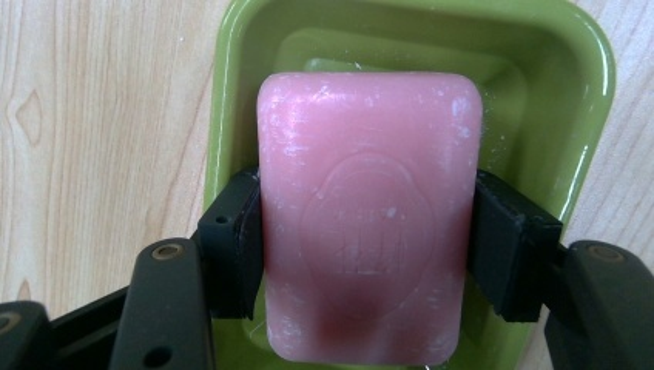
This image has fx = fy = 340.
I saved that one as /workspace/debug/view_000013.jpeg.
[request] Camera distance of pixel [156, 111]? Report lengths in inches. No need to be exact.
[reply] 5
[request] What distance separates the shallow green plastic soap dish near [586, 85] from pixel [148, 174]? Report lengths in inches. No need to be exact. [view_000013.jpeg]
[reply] 6
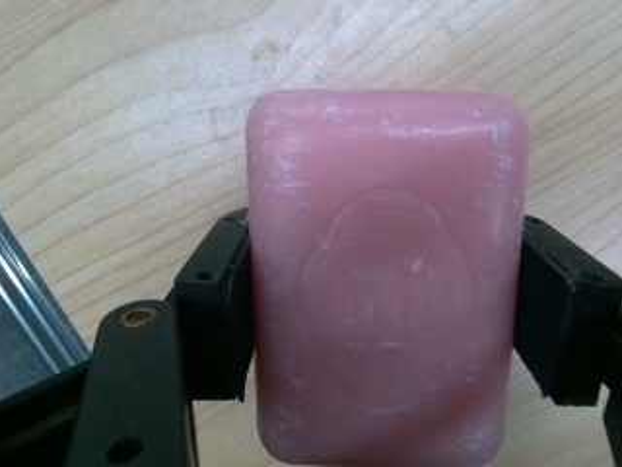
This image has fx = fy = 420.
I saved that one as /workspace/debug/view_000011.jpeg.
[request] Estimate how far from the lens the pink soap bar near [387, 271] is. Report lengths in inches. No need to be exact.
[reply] 3
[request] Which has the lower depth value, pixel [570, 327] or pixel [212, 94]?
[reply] pixel [570, 327]
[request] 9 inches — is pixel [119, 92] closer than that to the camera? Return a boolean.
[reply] True
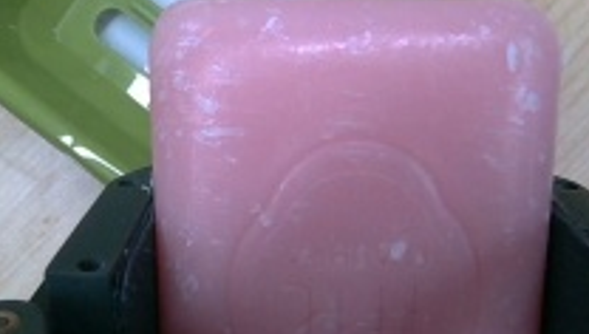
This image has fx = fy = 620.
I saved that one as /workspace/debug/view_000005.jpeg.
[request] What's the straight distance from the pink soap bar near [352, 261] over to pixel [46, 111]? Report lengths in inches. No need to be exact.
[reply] 4
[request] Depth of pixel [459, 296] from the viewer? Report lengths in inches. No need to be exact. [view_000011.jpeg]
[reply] 3
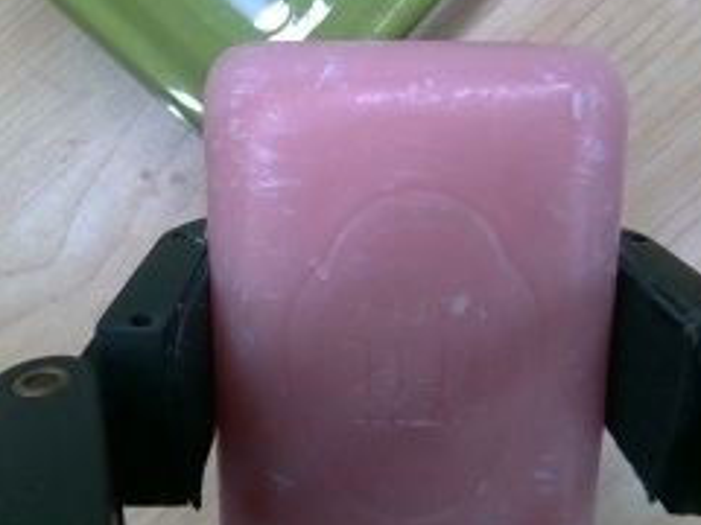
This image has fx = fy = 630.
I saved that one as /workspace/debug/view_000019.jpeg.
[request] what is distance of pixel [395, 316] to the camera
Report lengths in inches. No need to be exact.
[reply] 3
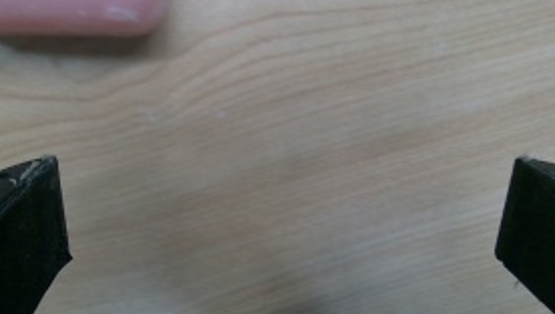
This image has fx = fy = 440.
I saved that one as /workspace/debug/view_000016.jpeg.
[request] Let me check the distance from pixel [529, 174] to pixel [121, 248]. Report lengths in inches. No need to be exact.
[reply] 4
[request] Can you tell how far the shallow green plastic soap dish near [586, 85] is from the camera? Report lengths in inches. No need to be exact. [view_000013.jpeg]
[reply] 3
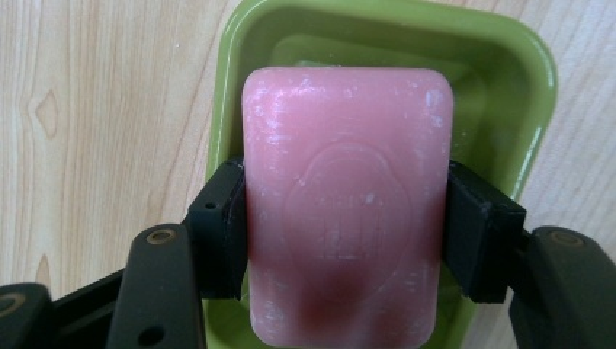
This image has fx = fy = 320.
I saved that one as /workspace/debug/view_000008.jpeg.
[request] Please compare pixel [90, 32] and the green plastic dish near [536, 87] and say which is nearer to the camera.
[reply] green plastic dish near [536, 87]
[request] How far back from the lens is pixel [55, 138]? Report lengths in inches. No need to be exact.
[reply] 6
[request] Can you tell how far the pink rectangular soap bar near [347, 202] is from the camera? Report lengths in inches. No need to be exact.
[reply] 3
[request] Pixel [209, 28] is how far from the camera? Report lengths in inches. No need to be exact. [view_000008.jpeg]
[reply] 5
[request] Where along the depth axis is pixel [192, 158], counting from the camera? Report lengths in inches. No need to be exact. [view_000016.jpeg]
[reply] 5
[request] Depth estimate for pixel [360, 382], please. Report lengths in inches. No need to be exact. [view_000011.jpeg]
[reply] 3
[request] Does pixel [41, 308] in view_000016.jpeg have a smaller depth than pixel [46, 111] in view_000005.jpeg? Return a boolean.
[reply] True
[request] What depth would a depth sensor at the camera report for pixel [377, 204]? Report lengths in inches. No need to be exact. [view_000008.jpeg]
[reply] 3
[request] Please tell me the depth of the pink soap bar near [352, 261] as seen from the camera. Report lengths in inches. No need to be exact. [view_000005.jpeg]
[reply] 3
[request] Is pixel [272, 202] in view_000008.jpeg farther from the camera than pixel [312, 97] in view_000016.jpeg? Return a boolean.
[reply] False
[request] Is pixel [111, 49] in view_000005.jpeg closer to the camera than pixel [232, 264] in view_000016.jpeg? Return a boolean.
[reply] False
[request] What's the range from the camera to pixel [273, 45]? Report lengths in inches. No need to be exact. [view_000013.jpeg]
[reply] 4
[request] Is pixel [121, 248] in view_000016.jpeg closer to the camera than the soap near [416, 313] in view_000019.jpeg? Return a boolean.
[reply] False
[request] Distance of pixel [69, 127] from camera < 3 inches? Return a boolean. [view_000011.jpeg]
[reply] False
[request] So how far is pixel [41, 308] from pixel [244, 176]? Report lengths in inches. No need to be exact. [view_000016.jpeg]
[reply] 3
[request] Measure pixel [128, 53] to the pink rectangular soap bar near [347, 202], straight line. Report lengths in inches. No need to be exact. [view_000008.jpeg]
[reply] 5
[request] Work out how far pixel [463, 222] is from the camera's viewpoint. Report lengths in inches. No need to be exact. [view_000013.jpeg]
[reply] 3
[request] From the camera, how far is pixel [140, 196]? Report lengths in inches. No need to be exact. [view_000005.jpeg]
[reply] 4
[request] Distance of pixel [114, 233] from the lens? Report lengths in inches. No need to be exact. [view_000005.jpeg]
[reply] 3
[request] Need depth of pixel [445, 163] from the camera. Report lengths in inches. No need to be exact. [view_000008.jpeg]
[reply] 3
